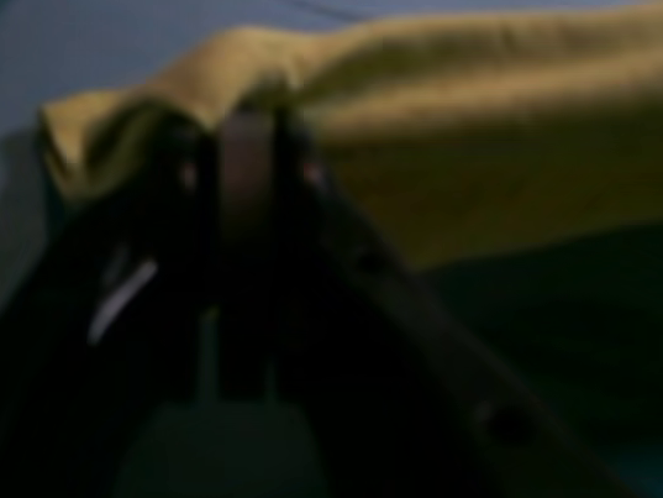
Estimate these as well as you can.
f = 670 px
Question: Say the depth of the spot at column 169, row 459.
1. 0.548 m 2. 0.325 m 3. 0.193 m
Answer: 3

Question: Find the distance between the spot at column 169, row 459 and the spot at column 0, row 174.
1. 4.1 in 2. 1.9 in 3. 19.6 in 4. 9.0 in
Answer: 1

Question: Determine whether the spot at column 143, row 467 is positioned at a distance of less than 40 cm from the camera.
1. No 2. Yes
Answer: 2

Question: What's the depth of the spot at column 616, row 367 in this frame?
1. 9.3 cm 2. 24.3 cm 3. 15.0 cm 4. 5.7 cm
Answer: 2

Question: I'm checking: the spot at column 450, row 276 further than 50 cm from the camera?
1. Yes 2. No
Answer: 2

